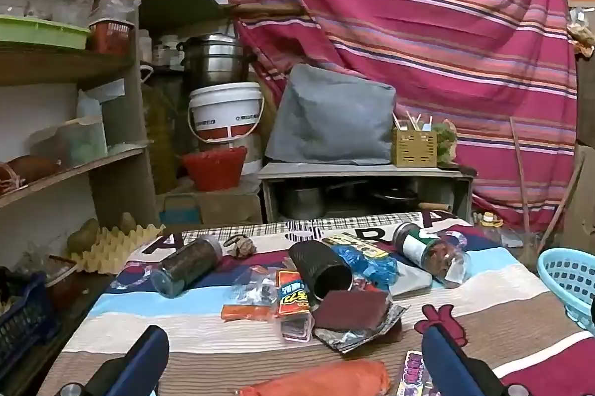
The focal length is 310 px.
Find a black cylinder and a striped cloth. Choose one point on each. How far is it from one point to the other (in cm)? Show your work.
Black cylinder: at (324, 272), depth ≈ 37.7 cm
Striped cloth: at (455, 16), depth ≈ 97.2 cm
Gap across the image ≈ 127.8 cm
Depth gap = 97.2 - 37.7 = 59.5 cm
Total distance = √(gap across the image² + depth gap²) = √(127.8² + 59.5²) = 141.0 cm
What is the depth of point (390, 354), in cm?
30.8
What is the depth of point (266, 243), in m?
0.604
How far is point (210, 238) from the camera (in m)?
0.536
